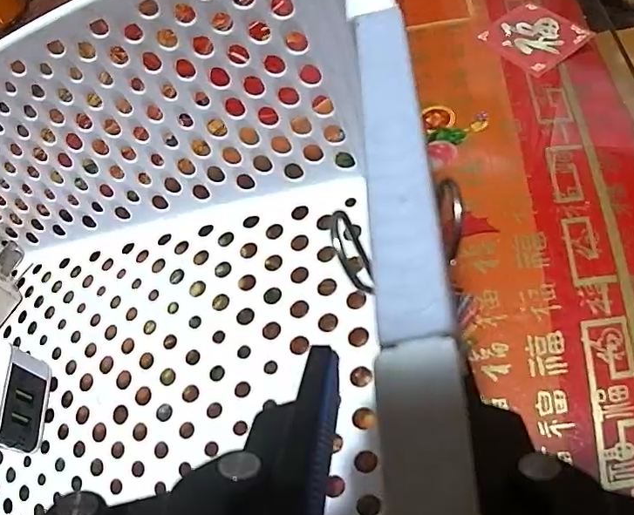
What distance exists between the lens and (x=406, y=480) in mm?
68

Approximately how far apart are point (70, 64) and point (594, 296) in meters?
0.25

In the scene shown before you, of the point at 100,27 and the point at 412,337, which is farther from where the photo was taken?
the point at 100,27

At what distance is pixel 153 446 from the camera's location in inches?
8.39

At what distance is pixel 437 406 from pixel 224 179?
0.20 meters

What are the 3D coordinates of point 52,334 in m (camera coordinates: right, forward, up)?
(-0.141, 0.260, -0.042)

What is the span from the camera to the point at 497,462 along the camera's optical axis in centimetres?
8.1

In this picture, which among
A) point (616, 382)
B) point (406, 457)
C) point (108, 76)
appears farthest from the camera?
point (108, 76)

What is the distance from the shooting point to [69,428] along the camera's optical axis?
23.0 cm

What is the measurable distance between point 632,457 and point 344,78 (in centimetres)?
18.5

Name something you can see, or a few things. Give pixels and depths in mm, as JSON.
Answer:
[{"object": "white perforated basket", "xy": [405, 237], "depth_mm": 84}]

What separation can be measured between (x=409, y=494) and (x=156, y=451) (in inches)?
6.92

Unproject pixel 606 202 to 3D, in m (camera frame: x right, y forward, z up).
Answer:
(0.129, 0.214, 0.023)

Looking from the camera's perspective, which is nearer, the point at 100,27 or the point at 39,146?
the point at 100,27

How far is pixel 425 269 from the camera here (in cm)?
8.1

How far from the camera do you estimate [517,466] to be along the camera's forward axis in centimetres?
7.7

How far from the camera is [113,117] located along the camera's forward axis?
0.24 m

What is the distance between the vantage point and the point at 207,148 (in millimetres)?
255
